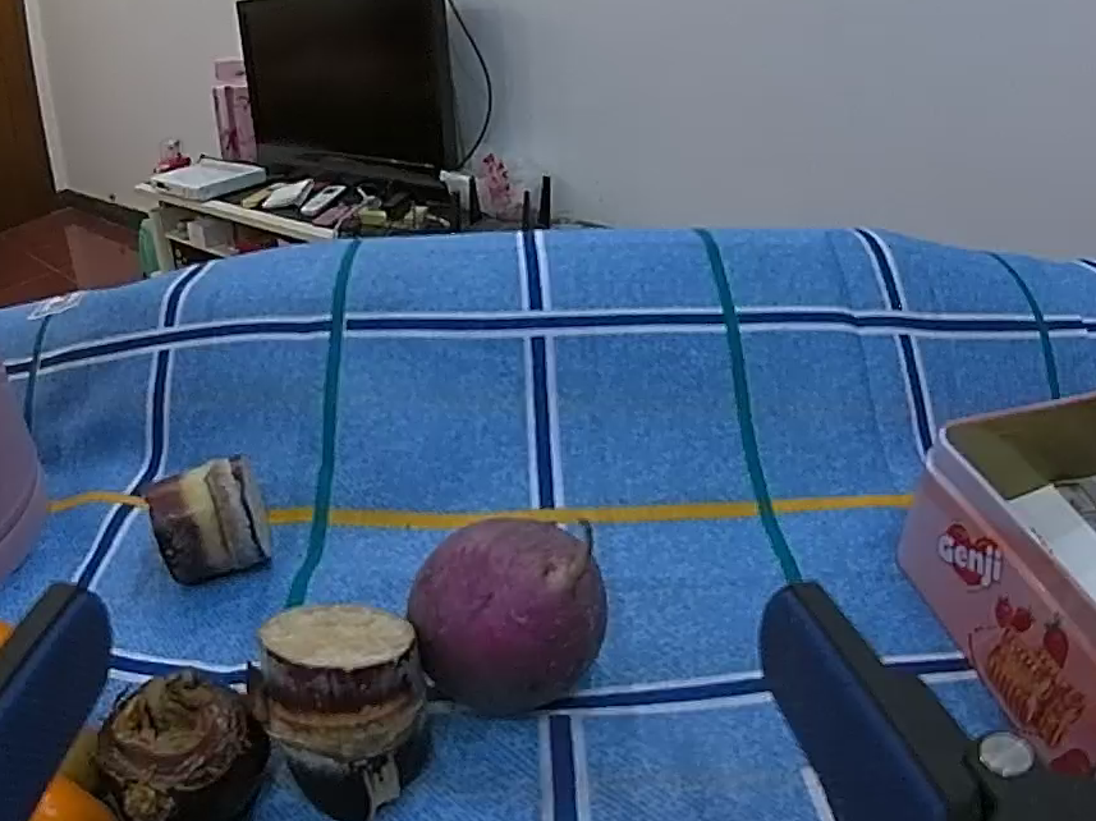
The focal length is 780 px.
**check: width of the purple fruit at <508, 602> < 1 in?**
no

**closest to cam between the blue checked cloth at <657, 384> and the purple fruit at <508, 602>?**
purple fruit

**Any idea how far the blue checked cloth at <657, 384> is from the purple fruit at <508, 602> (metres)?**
0.143

